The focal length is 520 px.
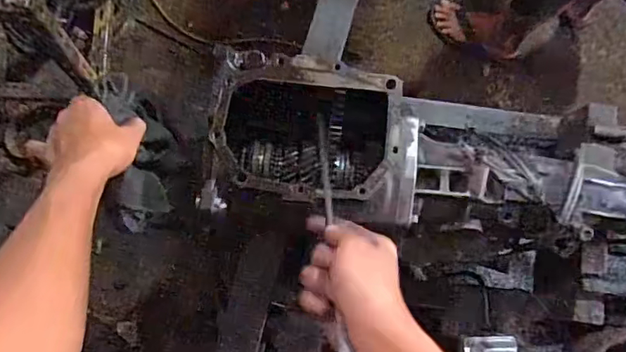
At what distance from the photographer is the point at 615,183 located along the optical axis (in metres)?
0.632

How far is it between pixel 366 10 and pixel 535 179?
1.028 m

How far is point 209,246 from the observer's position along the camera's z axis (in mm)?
1468

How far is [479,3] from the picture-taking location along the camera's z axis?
61.57 inches

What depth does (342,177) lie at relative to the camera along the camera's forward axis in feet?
1.984

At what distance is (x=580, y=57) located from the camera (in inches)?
61.61

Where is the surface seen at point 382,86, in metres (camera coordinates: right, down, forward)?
(0.075, -0.094, 0.573)

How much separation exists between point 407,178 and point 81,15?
1.273 m

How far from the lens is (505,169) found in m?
0.608

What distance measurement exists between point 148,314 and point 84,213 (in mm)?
1070

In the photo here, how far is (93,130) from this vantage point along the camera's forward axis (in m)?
0.491

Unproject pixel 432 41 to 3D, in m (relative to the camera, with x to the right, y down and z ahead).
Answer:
(0.348, -0.387, 1.564)

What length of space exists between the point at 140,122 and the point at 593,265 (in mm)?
575

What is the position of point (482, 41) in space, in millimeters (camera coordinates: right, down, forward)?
(502, -390, 1586)

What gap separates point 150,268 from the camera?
139.6cm

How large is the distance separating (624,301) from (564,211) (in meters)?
0.203

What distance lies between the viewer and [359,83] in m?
0.575
